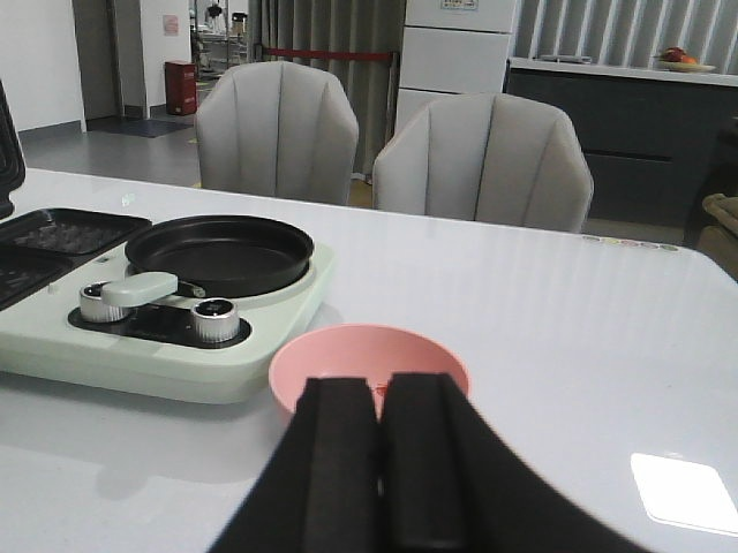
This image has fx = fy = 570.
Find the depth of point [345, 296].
23.9 inches
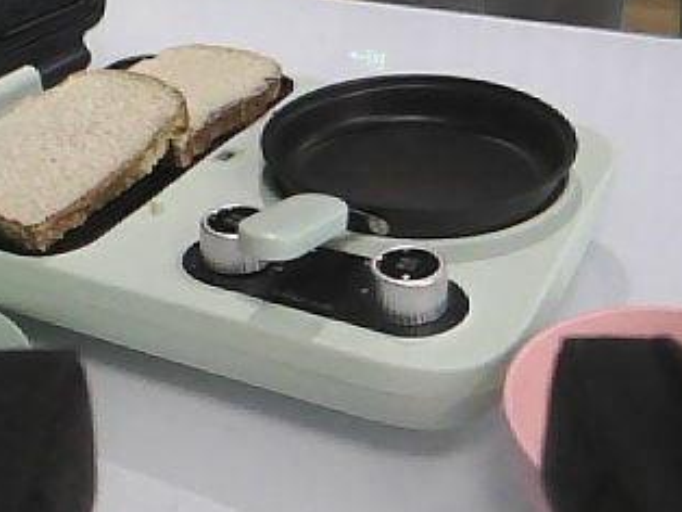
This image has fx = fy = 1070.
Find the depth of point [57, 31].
27.0 inches
